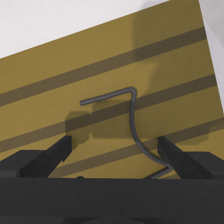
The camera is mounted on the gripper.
measured depth of the spot at pixel column 212, row 132 (inches) = 5.5
the spot at pixel column 157, row 140 depth estimate (inches) = 5.6
lens-to-spot at pixel column 67, row 4 distance (inches) = 5.2
